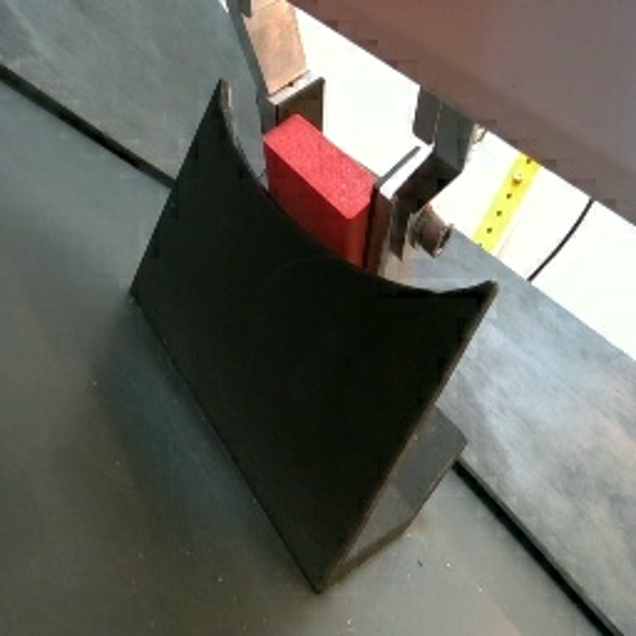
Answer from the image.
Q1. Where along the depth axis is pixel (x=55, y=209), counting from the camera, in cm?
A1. 17.3

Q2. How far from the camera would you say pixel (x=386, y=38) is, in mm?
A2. 78

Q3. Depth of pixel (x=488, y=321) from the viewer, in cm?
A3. 37.6

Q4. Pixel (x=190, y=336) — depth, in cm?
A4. 14.2

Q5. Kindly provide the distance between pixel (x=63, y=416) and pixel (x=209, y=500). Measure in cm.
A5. 3.9

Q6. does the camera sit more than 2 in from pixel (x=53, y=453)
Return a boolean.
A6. true

